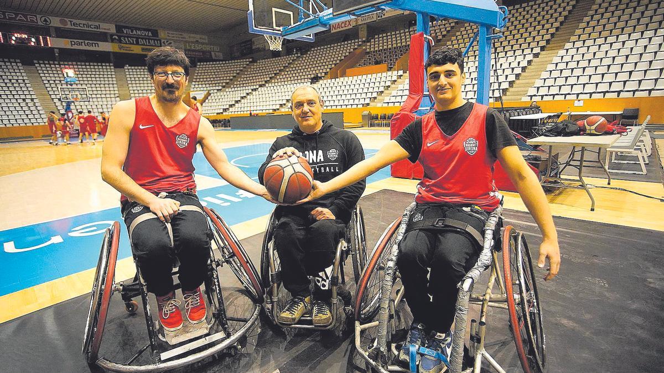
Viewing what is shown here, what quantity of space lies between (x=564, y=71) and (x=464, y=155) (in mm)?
12752

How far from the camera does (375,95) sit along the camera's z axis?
1647cm

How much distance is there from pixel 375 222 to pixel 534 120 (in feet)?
20.5

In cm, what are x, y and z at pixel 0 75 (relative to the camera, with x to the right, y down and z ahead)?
(-1791, -598, 1847)

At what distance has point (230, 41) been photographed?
2731 cm

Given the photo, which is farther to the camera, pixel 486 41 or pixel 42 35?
pixel 42 35

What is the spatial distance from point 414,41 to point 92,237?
4.45 meters

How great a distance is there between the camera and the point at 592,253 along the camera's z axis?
277 cm

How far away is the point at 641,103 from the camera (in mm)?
9617

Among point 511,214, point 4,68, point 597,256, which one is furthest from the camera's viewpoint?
point 4,68

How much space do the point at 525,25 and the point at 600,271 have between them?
1624 cm

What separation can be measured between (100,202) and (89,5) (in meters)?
18.8

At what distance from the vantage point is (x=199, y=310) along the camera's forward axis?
6.43 feet

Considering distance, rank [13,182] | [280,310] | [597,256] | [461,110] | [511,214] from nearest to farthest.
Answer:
[461,110] < [280,310] < [597,256] < [511,214] < [13,182]

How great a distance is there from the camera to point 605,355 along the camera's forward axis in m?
1.70

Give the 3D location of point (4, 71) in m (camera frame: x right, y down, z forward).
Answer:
(-17.93, -6.31, 18.73)

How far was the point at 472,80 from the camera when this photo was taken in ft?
43.1

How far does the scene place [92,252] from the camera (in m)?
3.15

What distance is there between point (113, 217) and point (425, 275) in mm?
4080

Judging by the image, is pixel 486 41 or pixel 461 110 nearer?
pixel 461 110

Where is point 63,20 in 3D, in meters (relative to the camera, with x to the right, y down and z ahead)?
(-15.28, -9.44, 19.45)

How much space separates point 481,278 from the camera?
2.53m

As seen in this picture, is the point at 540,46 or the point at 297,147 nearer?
the point at 297,147
